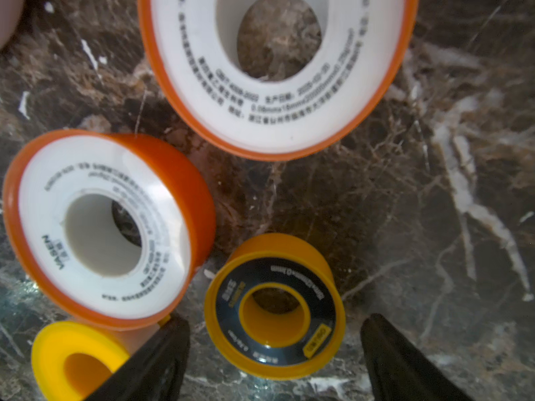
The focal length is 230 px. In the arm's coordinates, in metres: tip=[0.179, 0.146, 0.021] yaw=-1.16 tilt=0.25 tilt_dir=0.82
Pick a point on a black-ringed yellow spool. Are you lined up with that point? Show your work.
Black-ringed yellow spool: pixel (280, 347)
Going straight down, the gripper lands at: (277, 320)
Error right in the picture ~ 0.002 m
Error up in the picture ~ -0.008 m
Picture right, in the arm's axes = (cos(yaw), sin(yaw)) = (cos(-1.16), sin(-1.16)) = (0.399, -0.917)
Picture up, in the arm's axes = (-sin(yaw), cos(yaw)) = (0.917, 0.399)
Move = error right * picture right + error up * picture up = 0.002 * (0.399, -0.917) + (-0.008) * (0.917, 0.399) = (-0.007, -0.005) m
Target = tip + move = (0.179, 0.146) + (-0.007, -0.005) = (0.172, 0.141) m
Distance to move = sqrt((-0.007)**2 + (-0.005)**2) = 0.009 m
Lined up (within 0.02 m)? 0.009 < 0.02, so yes
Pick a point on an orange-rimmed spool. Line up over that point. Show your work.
Orange-rimmed spool: pixel (271, 137)
Going straight down, the gripper lands at: (277, 320)
Error right in the picture ~ -0.001 m
Error up in the picture ~ 0.072 m
Picture right, in the arm's axes = (cos(yaw), sin(yaw)) = (cos(-1.16), sin(-1.16)) = (0.399, -0.917)
Picture up, in the arm's axes = (-sin(yaw), cos(yaw)) = (0.917, 0.399)
Move = error right * picture right + error up * picture up = -0.001 * (0.399, -0.917) + 0.072 * (0.917, 0.399) = (0.066, 0.030) m
Target = tip + move = (0.179, 0.146) + (0.066, 0.030) = (0.245, 0.176) m
Distance to move = sqrt(0.066**2 + 0.030**2) = 0.072 m
Lined up before the move (within 0.02 m)? 0.072 >= 0.02, so no
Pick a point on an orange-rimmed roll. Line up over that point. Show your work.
Orange-rimmed roll: pixel (117, 283)
Going straight down, the gripper lands at: (277, 320)
Error right in the picture ~ -0.062 m
Error up in the picture ~ 0.020 m
Picture right, in the arm's axes = (cos(yaw), sin(yaw)) = (cos(-1.16), sin(-1.16)) = (0.399, -0.917)
Picture up, in the arm's axes = (-sin(yaw), cos(yaw)) = (0.917, 0.399)
Move = error right * picture right + error up * picture up = -0.062 * (0.399, -0.917) + 0.020 * (0.917, 0.399) = (-0.006, 0.065) m
Target = tip + move = (0.179, 0.146) + (-0.006, 0.065) = (0.173, 0.211) m
Distance to move = sqrt((-0.006)**2 + 0.065**2) = 0.065 m
Lined up before the move (within 0.02 m)? 0.065 >= 0.02, so no
